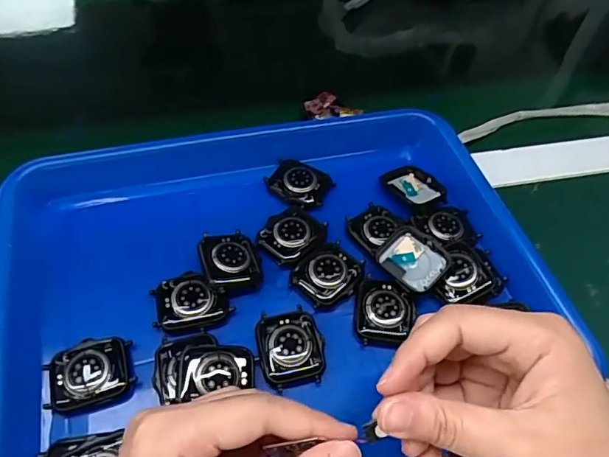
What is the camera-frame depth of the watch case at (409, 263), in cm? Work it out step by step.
Edge pixels: (390, 236), (438, 280)
Real span across the view: about 4.2 cm
Span in the image = sqrt((438 - 390)^2 + (280 - 236)^2) = 65 px
Focal length: about 490 px
Depth = focal length * real span / span in the image = 490 * 4.2 / 65 = 31.7 cm
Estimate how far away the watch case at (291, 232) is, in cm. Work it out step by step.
Edge pixels: (314, 218), (276, 261)
Real span across the view: about 3.9 cm
Span in the image = sqrt((314 - 276)^2 + (261 - 218)^2) = 57 px
Depth = focal length * real span / span in the image = 490 * 3.9 / 57 = 33.5 cm
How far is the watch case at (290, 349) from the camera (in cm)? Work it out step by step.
Edge pixels: (284, 312), (298, 384)
Real span across the view: about 4.3 cm
Span in the image = sqrt((298 - 284)^2 + (384 - 312)^2) = 73 px
Depth = focal length * real span / span in the image = 490 * 4.3 / 73 = 28.9 cm
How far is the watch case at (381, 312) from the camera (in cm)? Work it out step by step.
Edge pixels: (385, 280), (385, 346)
Real span across the view: about 4.0 cm
Span in the image = 346 - 280 = 66 px
Depth = focal length * real span / span in the image = 490 * 4.0 / 66 = 29.7 cm
